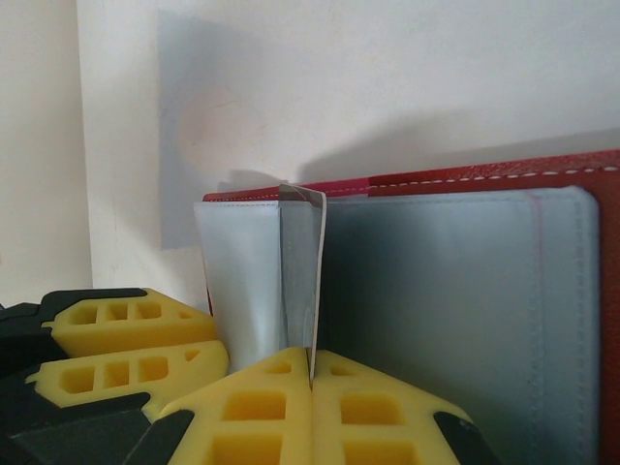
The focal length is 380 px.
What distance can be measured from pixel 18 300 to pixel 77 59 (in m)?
0.381

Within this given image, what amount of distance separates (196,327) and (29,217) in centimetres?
56.5

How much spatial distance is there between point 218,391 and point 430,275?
50mm

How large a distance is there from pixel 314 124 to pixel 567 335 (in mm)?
85

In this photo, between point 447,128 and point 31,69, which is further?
point 31,69

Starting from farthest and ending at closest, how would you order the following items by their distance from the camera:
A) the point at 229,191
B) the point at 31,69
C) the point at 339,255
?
the point at 31,69
the point at 229,191
the point at 339,255

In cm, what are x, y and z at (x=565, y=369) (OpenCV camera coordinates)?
(4.4, 2.3, 6.4)

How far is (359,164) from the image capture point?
103 mm

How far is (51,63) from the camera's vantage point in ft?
1.801

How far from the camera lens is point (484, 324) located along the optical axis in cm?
7.5

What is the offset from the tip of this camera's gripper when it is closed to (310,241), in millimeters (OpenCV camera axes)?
(-1, -31, 9)

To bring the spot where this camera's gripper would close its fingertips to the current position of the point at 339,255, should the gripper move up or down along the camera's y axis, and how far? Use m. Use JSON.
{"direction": "up", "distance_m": 0.027}

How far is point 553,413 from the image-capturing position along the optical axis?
0.066 metres

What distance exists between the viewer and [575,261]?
2.43 inches

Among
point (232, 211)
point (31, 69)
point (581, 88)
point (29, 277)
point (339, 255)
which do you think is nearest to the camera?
point (581, 88)

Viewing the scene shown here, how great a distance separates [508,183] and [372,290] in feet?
0.141

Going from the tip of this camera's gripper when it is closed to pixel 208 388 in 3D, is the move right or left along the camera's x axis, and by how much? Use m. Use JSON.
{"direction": "left", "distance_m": 0.020}

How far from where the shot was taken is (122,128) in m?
0.333

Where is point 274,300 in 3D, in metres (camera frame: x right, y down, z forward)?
(-0.011, 0.023, 0.128)

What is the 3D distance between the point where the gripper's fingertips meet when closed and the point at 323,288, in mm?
28

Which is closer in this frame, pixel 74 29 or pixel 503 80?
pixel 503 80

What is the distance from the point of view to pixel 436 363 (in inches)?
3.35

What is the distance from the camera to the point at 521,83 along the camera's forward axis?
6.8 centimetres

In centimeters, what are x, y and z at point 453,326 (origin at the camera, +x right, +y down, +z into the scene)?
(3.1, 2.0, 8.1)

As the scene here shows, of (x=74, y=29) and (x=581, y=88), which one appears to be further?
(x=74, y=29)

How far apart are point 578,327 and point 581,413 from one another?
1.4 cm

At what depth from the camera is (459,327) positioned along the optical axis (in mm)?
80
